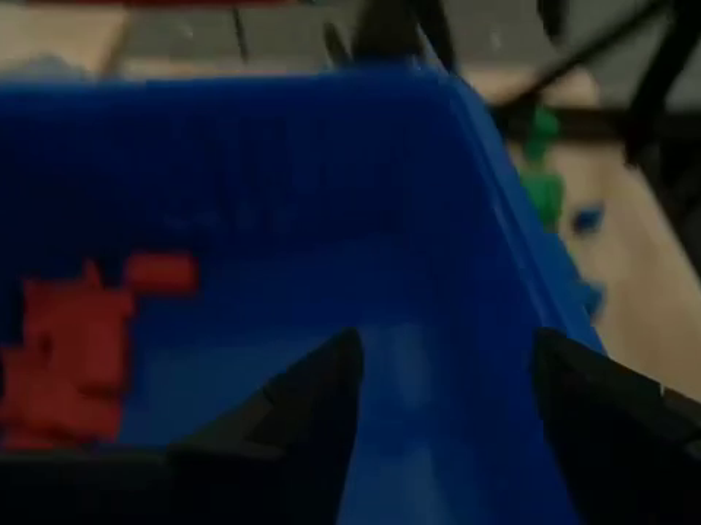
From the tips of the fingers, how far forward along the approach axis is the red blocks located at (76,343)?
26.5 cm or so.
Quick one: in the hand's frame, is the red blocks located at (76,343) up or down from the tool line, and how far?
It's 14.8 cm down in the gripper's frame.
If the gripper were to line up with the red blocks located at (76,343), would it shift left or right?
It's left for the red blocks located at (76,343).
